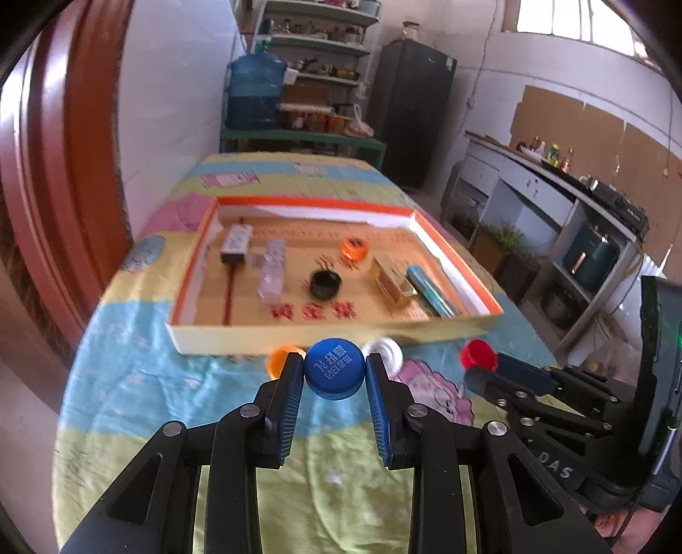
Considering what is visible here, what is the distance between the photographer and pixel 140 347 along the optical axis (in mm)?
164

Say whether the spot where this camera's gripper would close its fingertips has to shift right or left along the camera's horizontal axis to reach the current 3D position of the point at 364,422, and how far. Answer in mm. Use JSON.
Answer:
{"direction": "right", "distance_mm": 19}

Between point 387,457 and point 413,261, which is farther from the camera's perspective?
point 413,261

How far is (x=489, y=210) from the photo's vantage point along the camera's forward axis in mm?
1305

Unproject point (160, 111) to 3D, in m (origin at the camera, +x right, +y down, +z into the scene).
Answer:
(-0.286, -0.294, 0.279)

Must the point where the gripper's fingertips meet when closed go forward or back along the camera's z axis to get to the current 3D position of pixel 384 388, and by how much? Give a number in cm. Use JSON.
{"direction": "back", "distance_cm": 3.6}

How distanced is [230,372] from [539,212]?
1764 millimetres

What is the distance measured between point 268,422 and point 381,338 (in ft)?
0.437

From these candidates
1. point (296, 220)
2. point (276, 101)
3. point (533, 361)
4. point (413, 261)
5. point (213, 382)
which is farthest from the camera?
point (276, 101)

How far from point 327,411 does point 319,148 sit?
2.125m

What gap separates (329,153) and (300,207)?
1.795 meters

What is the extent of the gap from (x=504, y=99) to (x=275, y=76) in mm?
1816

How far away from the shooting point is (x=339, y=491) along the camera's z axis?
0.408 feet

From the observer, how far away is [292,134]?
1.052m

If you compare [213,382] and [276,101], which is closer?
[213,382]

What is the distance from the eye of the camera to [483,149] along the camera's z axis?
1.216 m

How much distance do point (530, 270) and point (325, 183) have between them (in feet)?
3.719

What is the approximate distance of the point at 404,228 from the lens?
0.396 metres

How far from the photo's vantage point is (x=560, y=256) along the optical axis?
932 millimetres

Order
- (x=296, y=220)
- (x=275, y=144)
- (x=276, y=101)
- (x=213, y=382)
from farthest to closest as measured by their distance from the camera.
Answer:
(x=275, y=144) > (x=276, y=101) > (x=296, y=220) > (x=213, y=382)

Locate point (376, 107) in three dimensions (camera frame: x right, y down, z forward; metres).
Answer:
(0.357, -1.660, 1.911)

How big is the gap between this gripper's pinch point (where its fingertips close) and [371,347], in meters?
0.067

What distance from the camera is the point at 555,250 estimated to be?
919 mm

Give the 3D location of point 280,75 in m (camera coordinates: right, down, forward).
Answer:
(-0.255, -0.995, 0.881)

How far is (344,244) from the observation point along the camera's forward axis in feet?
0.977

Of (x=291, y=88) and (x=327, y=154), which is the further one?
(x=327, y=154)

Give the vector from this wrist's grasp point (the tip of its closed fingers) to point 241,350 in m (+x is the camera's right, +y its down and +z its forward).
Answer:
(-0.069, 0.007, 0.048)
